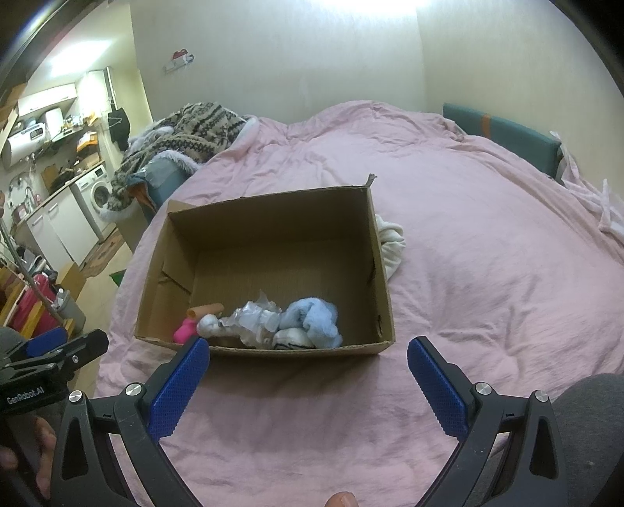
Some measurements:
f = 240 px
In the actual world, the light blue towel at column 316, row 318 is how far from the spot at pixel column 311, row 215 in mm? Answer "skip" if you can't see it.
144

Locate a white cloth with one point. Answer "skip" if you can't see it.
column 390, row 242

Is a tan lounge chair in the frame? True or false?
false

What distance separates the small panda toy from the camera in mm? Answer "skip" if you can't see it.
skip

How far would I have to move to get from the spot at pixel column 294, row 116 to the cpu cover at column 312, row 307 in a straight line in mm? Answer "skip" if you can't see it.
skip

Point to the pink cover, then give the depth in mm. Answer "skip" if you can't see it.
column 468, row 233, 393 millimetres

